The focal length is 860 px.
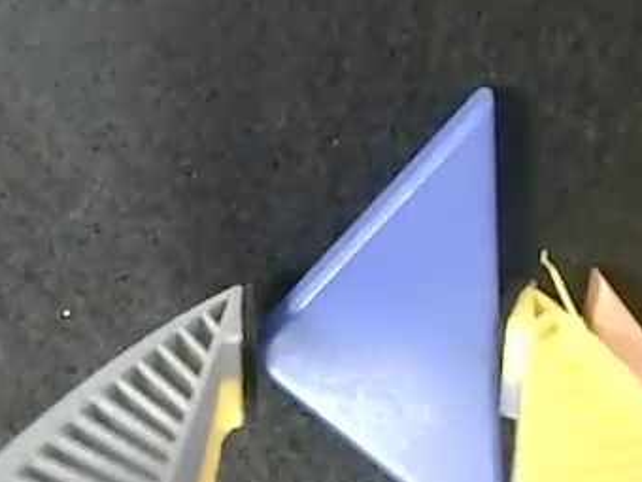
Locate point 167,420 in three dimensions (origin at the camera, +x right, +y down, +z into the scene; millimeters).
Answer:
(-17, 20, 97)

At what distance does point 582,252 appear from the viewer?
117 millimetres

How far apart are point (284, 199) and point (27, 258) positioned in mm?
40

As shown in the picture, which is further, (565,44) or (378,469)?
(378,469)

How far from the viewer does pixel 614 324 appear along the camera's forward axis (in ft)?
0.378

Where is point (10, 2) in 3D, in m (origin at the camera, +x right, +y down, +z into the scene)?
(-0.042, -0.032, 0.115)

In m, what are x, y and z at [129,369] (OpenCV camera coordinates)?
(-0.023, 0.015, 0.103)

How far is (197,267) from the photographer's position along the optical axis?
12.4cm

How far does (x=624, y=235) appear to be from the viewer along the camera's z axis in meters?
0.115

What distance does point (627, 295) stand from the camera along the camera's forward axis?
0.388 ft

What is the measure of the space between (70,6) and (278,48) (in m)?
0.029

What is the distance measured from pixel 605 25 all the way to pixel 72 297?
0.083 meters

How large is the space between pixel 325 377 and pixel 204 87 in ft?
0.140

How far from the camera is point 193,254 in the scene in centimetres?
12.4

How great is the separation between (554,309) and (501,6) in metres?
0.040

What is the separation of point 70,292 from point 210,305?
26 mm

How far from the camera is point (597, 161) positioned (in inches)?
4.43

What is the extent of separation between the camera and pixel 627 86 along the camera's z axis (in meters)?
0.109

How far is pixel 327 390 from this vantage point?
118mm
